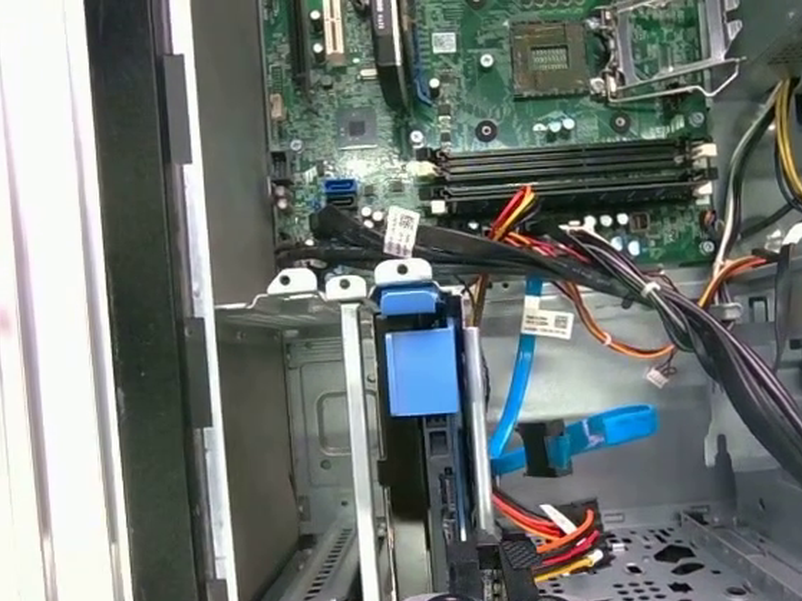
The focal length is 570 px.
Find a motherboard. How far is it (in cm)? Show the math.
Location: (425, 106)
Endpoints: (270, 132), (708, 132)
Apparent size = 708 - 270 = 438 px
Real size ~ 24.2 cm
Depth = focal length * real size / apparent size = 570 * 24.2 / 438 = 31.5 cm
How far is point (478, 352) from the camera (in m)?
0.186
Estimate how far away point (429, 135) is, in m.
0.313
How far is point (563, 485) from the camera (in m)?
0.333
